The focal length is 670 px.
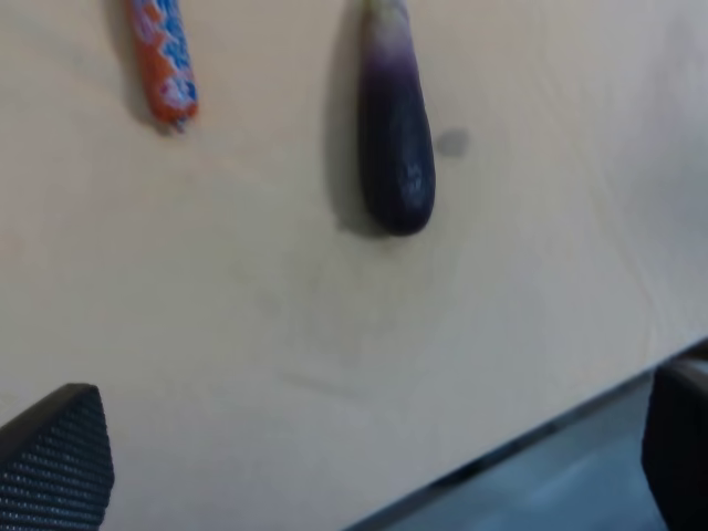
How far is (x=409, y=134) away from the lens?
0.382m

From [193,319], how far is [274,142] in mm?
115

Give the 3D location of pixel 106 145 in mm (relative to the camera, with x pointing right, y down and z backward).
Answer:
(-139, -67, -378)

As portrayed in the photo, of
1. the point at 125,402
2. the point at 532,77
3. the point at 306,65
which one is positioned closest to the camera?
the point at 125,402

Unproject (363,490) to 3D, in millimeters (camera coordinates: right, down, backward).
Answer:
(4, 134, -404)

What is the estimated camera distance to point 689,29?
48.3 centimetres

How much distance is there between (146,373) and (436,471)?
0.601 ft

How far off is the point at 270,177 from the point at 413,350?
13.7cm

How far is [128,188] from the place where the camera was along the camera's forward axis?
380 millimetres

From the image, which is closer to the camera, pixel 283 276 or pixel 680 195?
pixel 283 276

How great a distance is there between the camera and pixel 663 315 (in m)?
0.464

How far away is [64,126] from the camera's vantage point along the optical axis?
0.373 meters

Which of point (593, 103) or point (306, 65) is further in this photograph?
point (593, 103)

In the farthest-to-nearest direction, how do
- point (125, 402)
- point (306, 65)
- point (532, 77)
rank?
point (532, 77) → point (306, 65) → point (125, 402)

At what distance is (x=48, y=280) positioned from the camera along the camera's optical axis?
0.367m

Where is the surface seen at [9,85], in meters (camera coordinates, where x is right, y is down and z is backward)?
(-0.187, -0.097, -0.367)

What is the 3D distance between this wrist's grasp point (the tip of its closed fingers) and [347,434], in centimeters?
29.3

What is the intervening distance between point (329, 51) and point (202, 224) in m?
0.131

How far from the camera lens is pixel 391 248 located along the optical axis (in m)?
0.418

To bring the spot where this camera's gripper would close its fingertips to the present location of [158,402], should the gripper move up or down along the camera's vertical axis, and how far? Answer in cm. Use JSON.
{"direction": "down", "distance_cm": 4.8}

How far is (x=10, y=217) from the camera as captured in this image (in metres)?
0.364

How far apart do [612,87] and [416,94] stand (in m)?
0.160

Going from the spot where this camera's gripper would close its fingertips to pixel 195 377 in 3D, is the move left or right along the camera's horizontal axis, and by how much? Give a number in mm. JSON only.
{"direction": "left", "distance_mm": 95}

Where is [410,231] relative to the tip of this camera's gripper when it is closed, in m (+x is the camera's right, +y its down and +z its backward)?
(0.028, -0.048, -0.278)

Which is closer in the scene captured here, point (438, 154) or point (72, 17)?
point (72, 17)

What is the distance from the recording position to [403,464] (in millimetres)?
411

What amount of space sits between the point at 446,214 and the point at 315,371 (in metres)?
0.128
